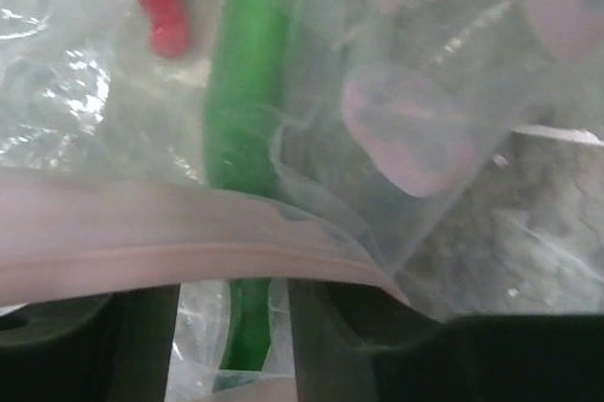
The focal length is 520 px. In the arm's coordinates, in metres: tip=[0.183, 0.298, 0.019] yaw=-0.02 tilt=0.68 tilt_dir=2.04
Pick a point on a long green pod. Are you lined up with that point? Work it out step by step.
Long green pod: pixel (256, 27)
Where the gripper would land if lowered vertically: (243, 218)
Error right in the picture: about 0.008 m
Error up in the picture: about 0.055 m
Picture right, in the arm's axes = (cos(yaw), sin(yaw)) = (cos(-0.02), sin(-0.02)) = (1.000, -0.020)
Picture up, in the arm's axes = (-sin(yaw), cos(yaw)) = (0.020, 1.000)
Move = error right * picture right + error up * picture up = 0.008 * (1.000, -0.020) + 0.055 * (0.020, 1.000) = (0.009, 0.055) m
Target = tip + move = (0.183, 0.298) + (0.009, 0.055) = (0.192, 0.353) m
Length of the move = sqrt(0.009^2 + 0.055^2) = 0.056 m
Lined up (within 0.02 m)? 0.056 >= 0.02, so no
